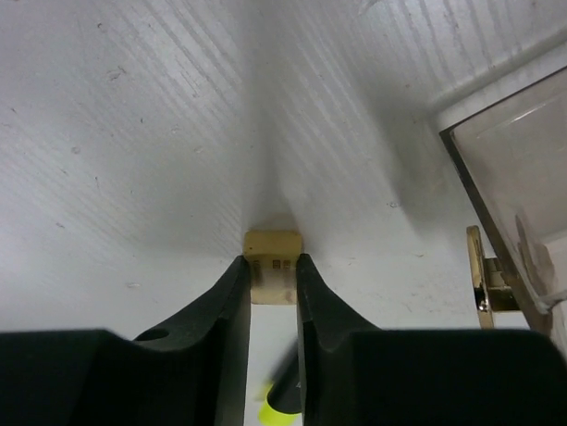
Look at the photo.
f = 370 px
0.28m — is the small tan block @ [273, 262] closer than that to the camera? Answer yes or no. -> yes
I want the one farther from the camera, the point at [563, 168] or the point at [425, 5]. -> point at [563, 168]
Kindly provide the distance between the small tan block @ [273, 262] and the point at [563, 168]. Give it in m. -> 0.105
Taking depth into account, what's the distance between the point at [107, 51] and the point at [30, 44]? Give it in m. -> 0.021
Q: distance between the point at [425, 5] and the point at [55, 204]? Give it in m. -> 0.140
